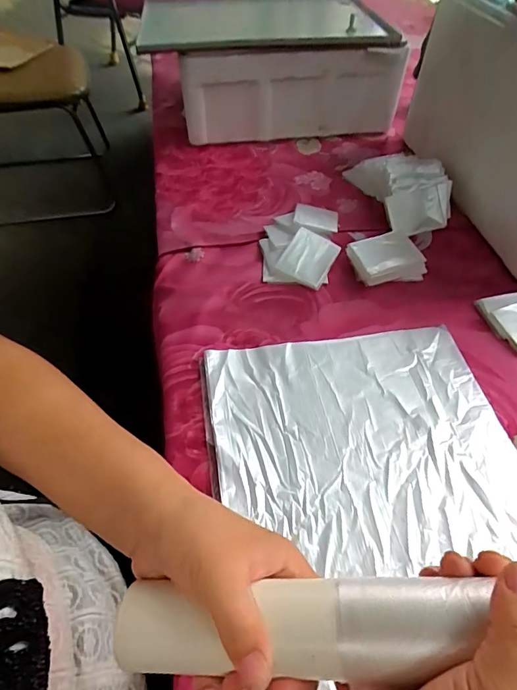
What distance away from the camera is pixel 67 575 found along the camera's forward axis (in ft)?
1.155

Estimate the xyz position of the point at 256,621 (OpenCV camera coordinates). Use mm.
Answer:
(-1, 115, 182)

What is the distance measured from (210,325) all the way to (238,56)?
1.210 ft

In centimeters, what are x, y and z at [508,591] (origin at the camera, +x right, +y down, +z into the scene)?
(9.8, 9.6, 17.0)

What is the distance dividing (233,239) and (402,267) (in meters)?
0.238

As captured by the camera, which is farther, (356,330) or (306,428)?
(356,330)

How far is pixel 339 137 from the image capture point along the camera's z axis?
786 mm

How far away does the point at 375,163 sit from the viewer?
68.2cm

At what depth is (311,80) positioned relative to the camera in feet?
2.206

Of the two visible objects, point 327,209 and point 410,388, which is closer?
point 410,388

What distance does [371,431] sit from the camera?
0.439m

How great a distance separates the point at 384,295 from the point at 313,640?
0.437 metres

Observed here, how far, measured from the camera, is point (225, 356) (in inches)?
19.37

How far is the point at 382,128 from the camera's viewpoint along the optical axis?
2.728ft

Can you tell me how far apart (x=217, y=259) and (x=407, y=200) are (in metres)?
0.282

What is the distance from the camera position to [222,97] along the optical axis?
0.659 metres

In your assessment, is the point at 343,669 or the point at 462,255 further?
the point at 462,255

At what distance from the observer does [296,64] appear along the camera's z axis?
2.036 feet

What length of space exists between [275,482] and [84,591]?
0.180 meters

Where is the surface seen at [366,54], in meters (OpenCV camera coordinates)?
(0.154, -0.414, 0.621)

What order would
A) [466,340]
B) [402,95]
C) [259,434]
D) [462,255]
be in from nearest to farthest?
[259,434]
[466,340]
[462,255]
[402,95]

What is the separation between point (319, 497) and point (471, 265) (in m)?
0.406

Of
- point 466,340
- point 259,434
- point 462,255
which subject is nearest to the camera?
point 259,434
